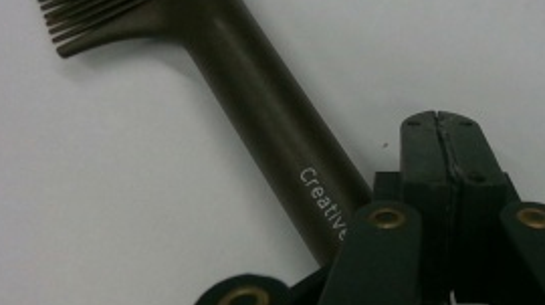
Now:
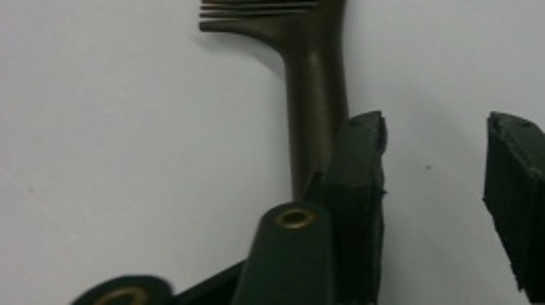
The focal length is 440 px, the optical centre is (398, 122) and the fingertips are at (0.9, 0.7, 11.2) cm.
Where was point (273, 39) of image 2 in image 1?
[156, 28]
